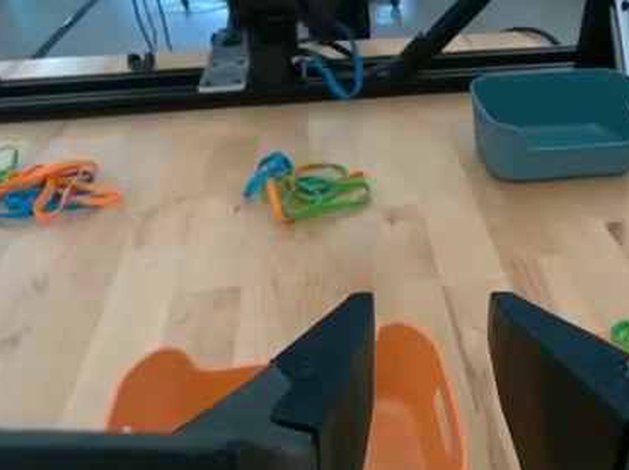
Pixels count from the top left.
From the fingertips, the distance to the orange basket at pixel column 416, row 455 comes to 20.2 cm.
